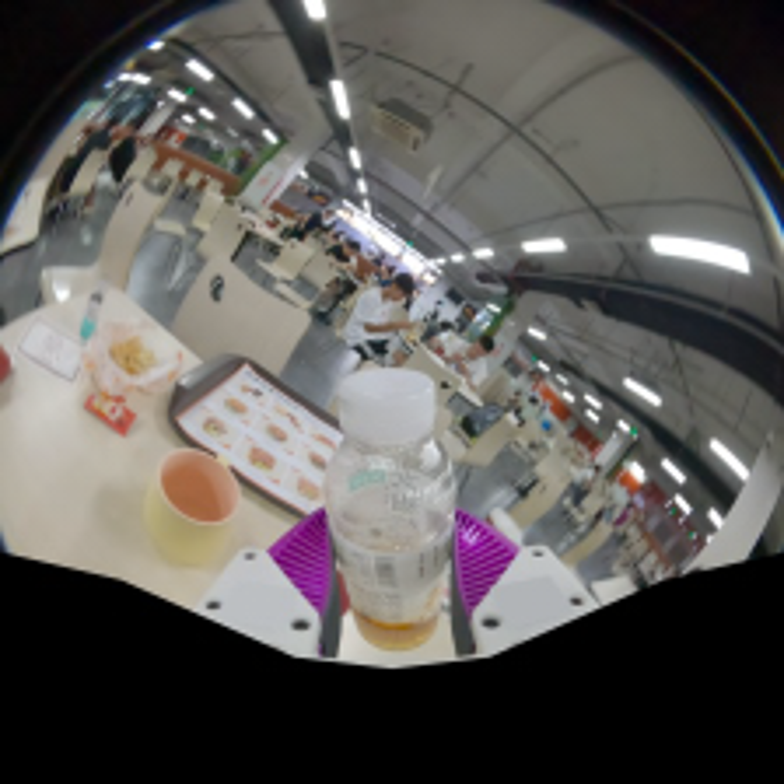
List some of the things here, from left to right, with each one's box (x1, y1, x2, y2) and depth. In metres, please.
- yellow cup: [144, 448, 242, 567]; 0.259 m
- brown serving tray: [168, 354, 340, 518]; 0.418 m
- white chair: [172, 256, 308, 374]; 0.700 m
- white chair: [182, 168, 203, 200]; 4.247 m
- white chair: [192, 189, 224, 234]; 2.462 m
- white chair: [256, 242, 315, 280]; 3.320 m
- white chair: [273, 252, 336, 308]; 3.732 m
- white chair: [441, 416, 522, 486]; 2.067 m
- white chair: [490, 508, 522, 546]; 0.523 m

